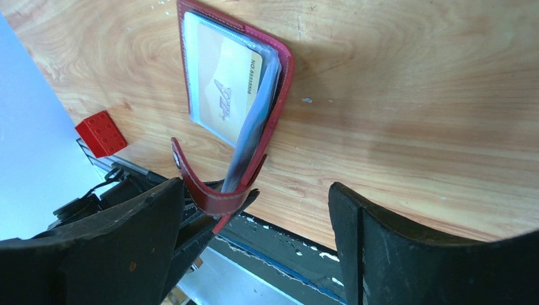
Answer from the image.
From the lens, the card holder at x=218, y=203 is about fourteen centimetres away.
Depth-wise, along the approach, the red ribbed block at x=98, y=130 lies in front of the fingers by twenty centimetres.
